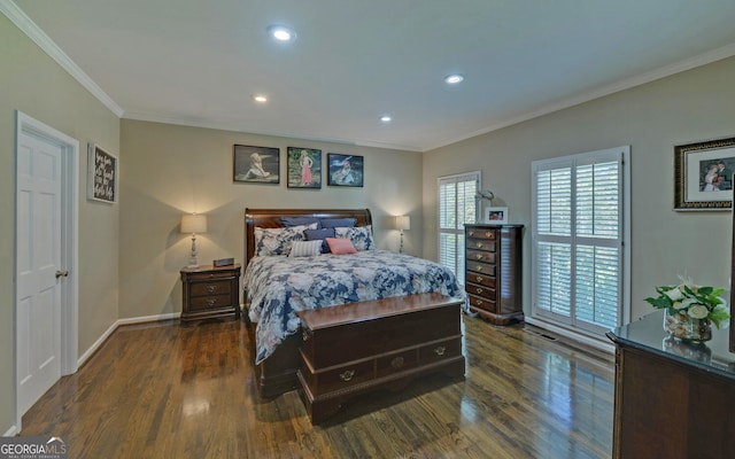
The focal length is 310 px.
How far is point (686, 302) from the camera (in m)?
1.162
